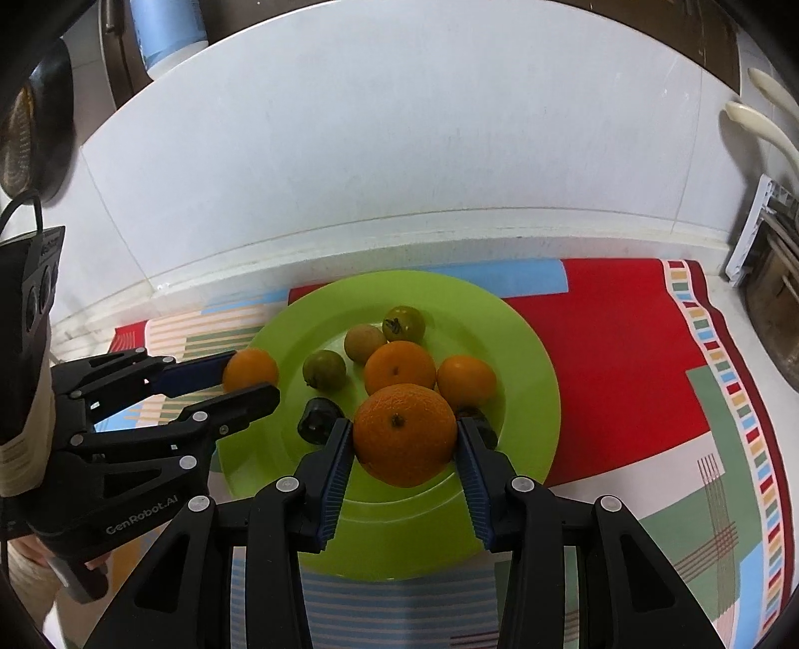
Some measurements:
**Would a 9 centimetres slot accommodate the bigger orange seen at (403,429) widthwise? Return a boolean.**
true

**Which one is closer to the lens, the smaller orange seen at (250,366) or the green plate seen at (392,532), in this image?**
the green plate

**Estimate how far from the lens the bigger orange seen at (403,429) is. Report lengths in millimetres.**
101 millimetres

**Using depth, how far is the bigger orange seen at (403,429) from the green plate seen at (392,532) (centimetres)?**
7.3 centimetres

